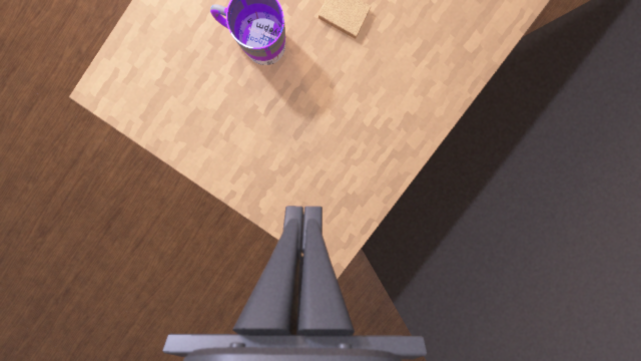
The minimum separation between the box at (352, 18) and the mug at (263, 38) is 6 centimeters.
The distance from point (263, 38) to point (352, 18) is 13 centimeters.
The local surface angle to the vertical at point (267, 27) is 90°.
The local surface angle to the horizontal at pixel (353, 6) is 0°.
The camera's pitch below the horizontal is 83°.
